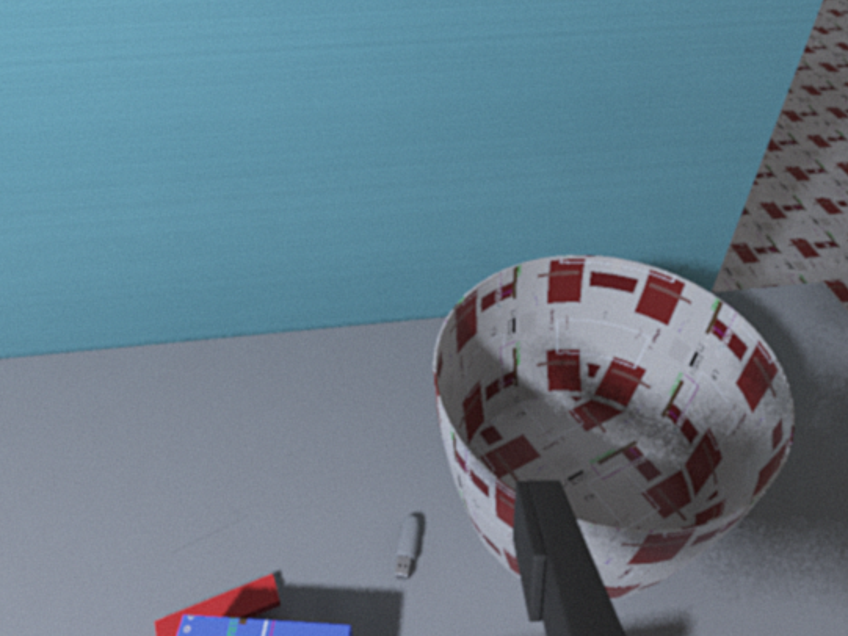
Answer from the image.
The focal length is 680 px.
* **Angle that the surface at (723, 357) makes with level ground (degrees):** 83°
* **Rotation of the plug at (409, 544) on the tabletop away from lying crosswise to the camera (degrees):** 82°
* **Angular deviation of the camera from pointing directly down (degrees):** 44°
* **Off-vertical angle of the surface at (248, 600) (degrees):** 90°
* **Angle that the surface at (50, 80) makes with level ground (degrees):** 90°
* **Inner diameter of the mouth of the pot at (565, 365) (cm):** 19.5 cm
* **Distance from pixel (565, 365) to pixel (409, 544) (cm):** 17.5 cm
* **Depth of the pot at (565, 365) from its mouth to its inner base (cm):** 12.4 cm
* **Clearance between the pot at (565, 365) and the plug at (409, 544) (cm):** 3.1 cm
